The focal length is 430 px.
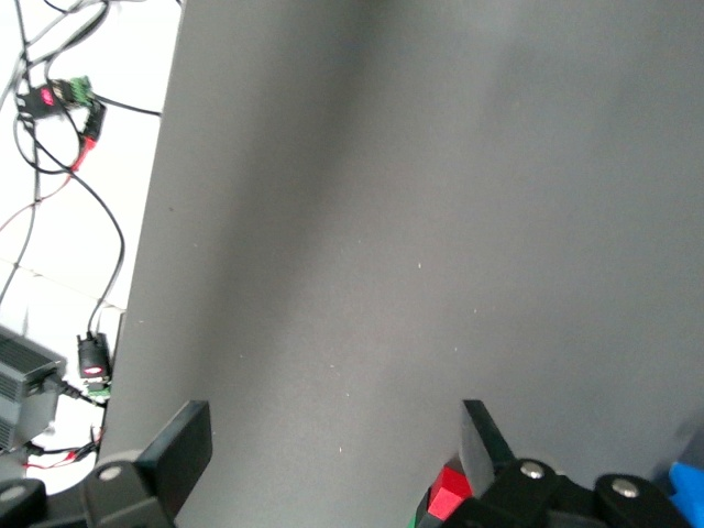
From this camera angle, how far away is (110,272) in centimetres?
52.4

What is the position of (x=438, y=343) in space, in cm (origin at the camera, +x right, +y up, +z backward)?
(8.4, -7.9, -43.1)

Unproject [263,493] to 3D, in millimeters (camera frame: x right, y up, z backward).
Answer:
(-112, -279, -518)

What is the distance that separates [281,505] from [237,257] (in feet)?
1.012

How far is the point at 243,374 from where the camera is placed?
48.7 centimetres

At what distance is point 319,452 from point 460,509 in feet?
1.444

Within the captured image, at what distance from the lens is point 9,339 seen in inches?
22.33

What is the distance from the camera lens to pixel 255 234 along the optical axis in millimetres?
449

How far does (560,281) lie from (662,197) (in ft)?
0.354

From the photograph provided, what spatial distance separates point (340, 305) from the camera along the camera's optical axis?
0.445 metres

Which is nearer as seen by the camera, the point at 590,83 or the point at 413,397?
the point at 590,83

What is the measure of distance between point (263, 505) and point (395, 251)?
14.19 inches

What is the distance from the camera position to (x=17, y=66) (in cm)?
49.8

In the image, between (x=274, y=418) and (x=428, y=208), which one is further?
(x=274, y=418)

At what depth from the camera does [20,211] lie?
21.09 inches

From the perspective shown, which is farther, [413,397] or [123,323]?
[123,323]

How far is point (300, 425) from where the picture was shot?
48.5 cm
